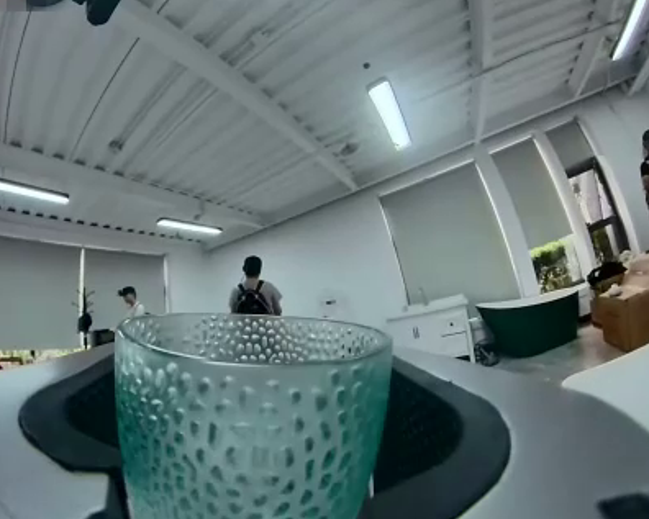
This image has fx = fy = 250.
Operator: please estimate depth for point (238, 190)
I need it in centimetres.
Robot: Roughly 331.7 cm.
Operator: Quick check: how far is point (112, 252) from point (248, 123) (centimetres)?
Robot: Roughly 368.4 cm.
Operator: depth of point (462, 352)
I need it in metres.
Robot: Roughly 2.819 m.
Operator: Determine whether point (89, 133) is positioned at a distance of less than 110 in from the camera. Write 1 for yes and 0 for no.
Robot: 1
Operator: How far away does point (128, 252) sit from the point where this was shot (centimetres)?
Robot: Roughly 374.7 cm.
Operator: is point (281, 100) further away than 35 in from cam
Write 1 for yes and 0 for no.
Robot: 1
